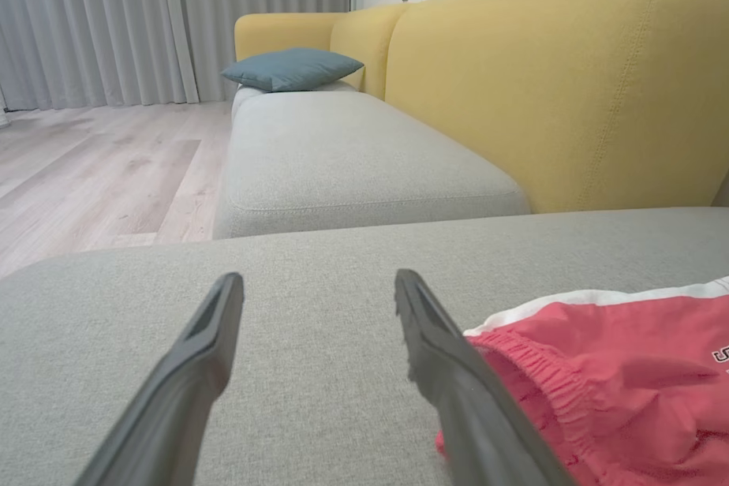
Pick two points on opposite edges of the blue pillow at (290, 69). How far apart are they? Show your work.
Real span ~ 65.0 cm
Edges: (222, 73), (362, 66)
Span in the image = sqrt((362 - 222)**2 + (73 - 66)**2) = 140 px
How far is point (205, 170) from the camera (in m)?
1.834
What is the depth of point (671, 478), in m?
0.158
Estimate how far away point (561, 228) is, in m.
0.452
